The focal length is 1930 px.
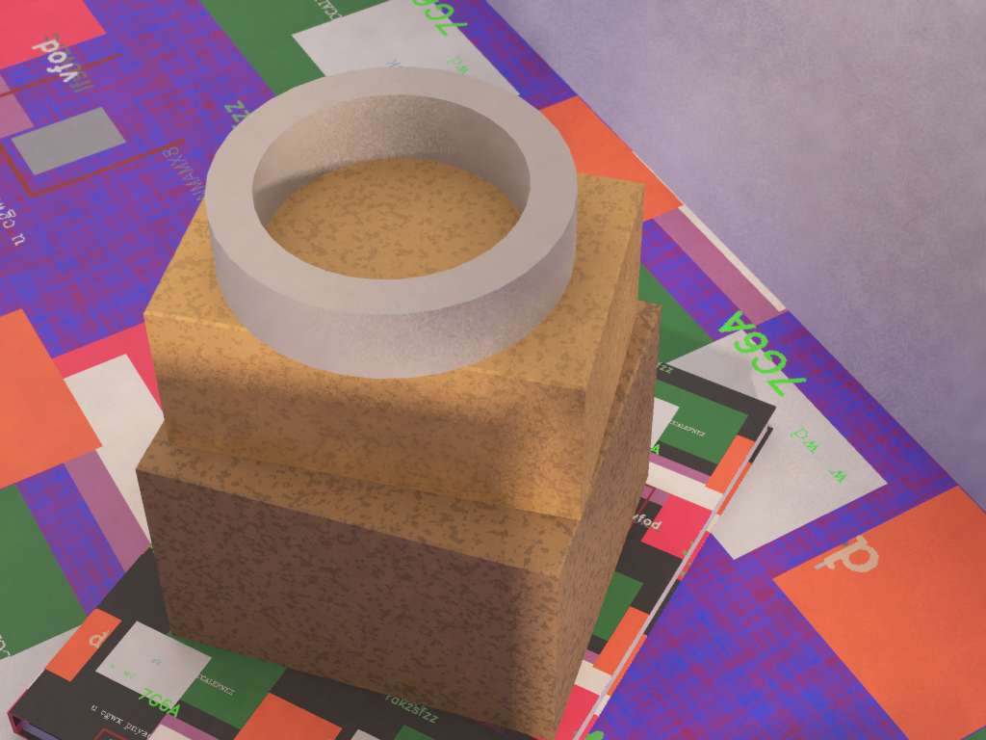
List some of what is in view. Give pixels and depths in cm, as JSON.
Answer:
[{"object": "box", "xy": [423, 425], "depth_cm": 53.3}]

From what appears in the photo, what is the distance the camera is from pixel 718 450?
67.7 cm

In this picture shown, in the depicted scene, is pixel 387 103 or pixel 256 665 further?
pixel 256 665

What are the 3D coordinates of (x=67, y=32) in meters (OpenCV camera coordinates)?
(-0.191, -0.152, 0.865)

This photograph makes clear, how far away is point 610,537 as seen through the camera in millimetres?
615

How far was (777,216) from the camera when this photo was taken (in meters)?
0.722

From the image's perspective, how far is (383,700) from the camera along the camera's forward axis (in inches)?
23.89

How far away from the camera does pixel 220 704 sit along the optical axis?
0.606 meters

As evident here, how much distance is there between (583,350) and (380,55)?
1.212 ft

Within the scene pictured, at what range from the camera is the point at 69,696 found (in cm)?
60.9

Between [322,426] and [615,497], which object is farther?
[615,497]

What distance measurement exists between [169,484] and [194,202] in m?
0.247

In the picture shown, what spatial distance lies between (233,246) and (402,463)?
3.25 inches

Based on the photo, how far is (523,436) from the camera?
52.6 centimetres

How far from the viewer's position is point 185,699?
0.608 metres

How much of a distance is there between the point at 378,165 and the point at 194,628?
0.163 m

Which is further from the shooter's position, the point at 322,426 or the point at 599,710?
the point at 599,710

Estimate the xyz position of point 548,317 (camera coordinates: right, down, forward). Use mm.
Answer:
(15, -14, 524)
